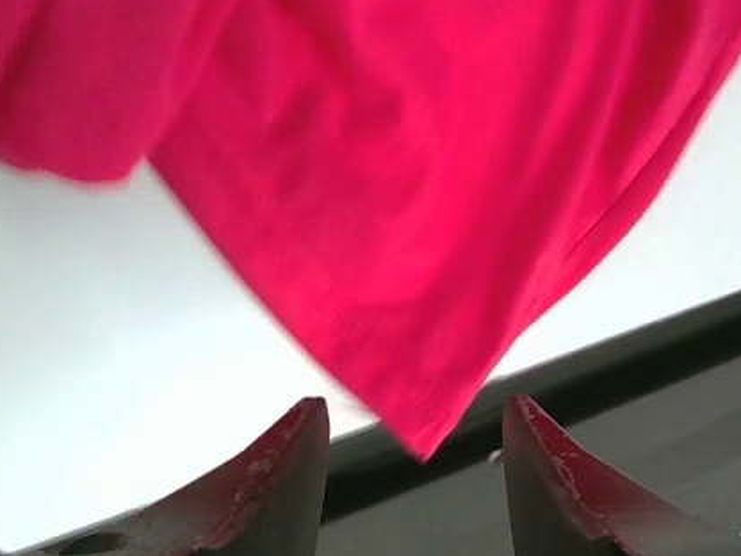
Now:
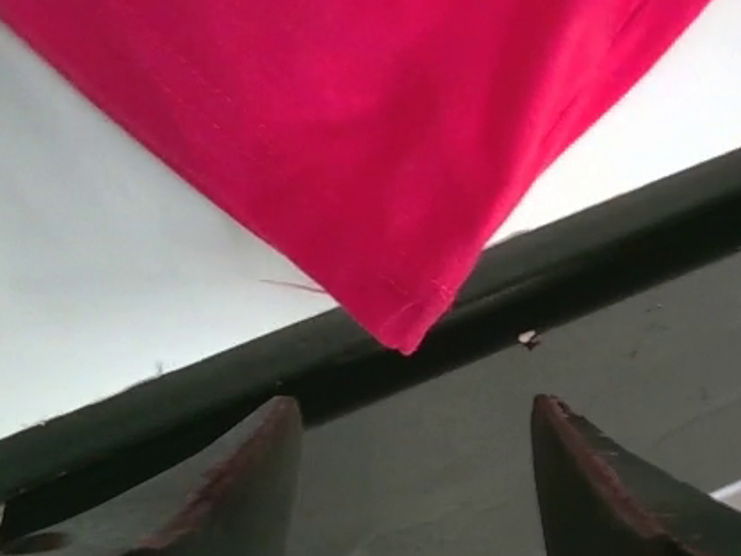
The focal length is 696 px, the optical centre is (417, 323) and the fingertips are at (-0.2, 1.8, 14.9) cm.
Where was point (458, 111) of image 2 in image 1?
[471, 298]
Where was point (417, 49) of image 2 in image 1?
[448, 261]
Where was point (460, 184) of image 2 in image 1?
[469, 343]
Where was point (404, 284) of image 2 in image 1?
[430, 408]
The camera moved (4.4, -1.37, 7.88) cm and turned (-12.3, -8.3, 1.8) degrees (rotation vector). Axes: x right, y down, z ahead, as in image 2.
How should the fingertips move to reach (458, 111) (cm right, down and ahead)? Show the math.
Match in image 1: (471, 298)
Lens distortion: small
Without the rotation = (471, 298) rotated by (12.3, 8.3, -1.8) degrees = (575, 139)
Disparity in x = 575 - 458 = 117 px
Pixels from centre = 575 - 417 = 158 px
Depth = (focal length * move right - pixels from centre * move ahead) / disparity = (696 * 4.4 - 158 * 7.88) / 117 = (3062.4 - 1245.04) / 117 = 1817.36 / 117 = 15.5 cm
Right of the camera = (x - centre x) * depth / focal length = (458 - 417) * 15.5 / 696 = 0.9 cm
Down from the camera = (y - centre y) * depth / focal length = (111 - 323) * 15.5 / 696 = -4.7 cm
From the fingertips = (right, down, depth) - fingertips = (0.9, -4.7, 15.5) - (-0.2, 1.8, 14.9) = (1.1, -6.5, 0.6) cm
Between the fingers? no
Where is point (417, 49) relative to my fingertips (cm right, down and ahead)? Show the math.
Match in image 1: (448, 261)
Lens distortion: small
Without the rotation = (448, 261) rotated by (12.3, 8.3, -1.8) degrees = (550, 100)
Disparity in x = 550 - 417 = 133 px
Pixels from centre = 550 - 417 = 133 px
Depth = (focal length * move right - pixels from centre * move ahead) / disparity = (696 * 4.4 - 133 * 7.88) / 133 = (3062.4 - 1048.04) / 133 = 2014.36 / 133 = 15.1 cm
Right of the camera = (x - centre x) * depth / focal length = (417 - 417) * 15.1 / 696 = 0.0 cm
Down from the camera = (y - centre y) * depth / focal length = (49 - 323) * 15.1 / 696 = -5.9 cm
From the fingertips = (right, down, depth) - fingertips = (0.0, -5.9, 15.1) - (-0.2, 1.8, 14.9) = (0.2, -7.7, 0.2) cm
Between the fingers? no
